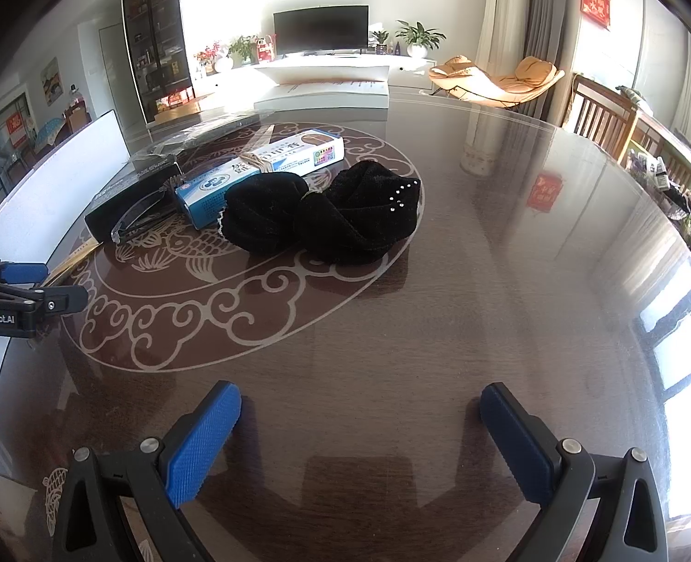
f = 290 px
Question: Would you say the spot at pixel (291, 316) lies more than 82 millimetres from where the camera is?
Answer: Yes.

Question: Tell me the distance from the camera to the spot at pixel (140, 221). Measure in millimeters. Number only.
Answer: 203

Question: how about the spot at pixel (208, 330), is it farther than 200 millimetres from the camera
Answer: No.

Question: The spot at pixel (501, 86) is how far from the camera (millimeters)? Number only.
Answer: 1382

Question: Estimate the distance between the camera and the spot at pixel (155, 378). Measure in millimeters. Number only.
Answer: 117

